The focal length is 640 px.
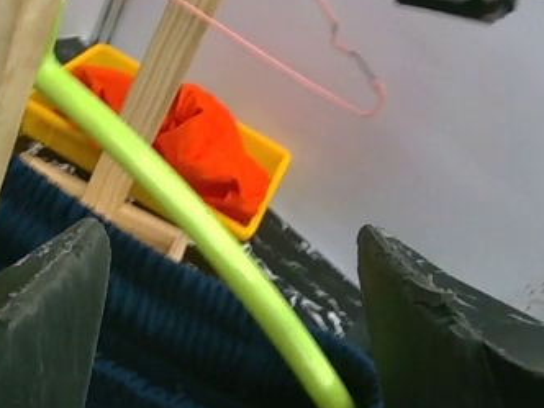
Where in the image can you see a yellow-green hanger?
(195, 235)

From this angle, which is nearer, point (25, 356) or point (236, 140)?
point (25, 356)

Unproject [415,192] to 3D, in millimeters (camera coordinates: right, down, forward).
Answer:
(214, -18, 971)

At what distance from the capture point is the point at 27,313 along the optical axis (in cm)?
9.4

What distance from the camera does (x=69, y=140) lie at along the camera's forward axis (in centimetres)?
86.1

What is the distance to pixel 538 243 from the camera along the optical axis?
907 millimetres

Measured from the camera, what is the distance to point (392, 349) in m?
0.11

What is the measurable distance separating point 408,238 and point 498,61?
0.990 feet

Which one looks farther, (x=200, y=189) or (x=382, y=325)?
(x=200, y=189)

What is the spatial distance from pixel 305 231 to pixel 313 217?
3.7 centimetres

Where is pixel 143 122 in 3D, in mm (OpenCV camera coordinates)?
(-142, -91, 695)

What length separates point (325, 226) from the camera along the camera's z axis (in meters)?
1.06

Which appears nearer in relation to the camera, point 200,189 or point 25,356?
point 25,356

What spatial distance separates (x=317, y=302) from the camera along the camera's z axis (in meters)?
0.93

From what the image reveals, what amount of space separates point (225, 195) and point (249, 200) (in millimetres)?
37

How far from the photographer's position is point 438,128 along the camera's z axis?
0.92 meters

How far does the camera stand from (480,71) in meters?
0.86

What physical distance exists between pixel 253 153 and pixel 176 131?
0.25m
